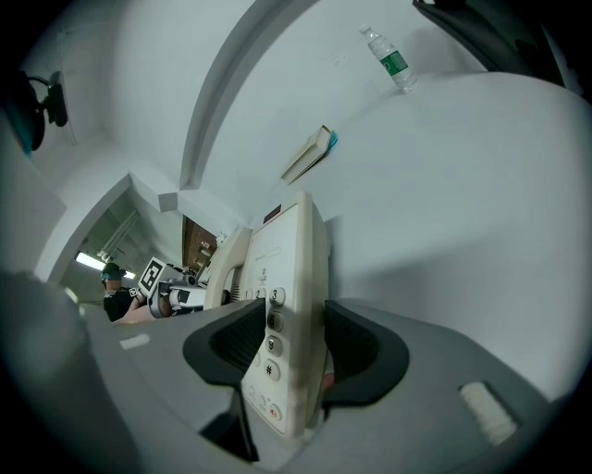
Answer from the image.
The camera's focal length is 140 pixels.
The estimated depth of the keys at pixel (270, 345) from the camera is 0.088 metres.
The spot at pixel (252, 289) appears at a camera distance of 0.123 metres.
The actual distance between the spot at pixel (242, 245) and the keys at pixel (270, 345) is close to 0.107 metres.
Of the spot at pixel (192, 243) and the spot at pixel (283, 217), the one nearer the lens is the spot at pixel (283, 217).
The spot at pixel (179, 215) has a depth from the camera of 1.685 metres.
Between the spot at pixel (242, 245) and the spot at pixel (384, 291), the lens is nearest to the spot at pixel (384, 291).
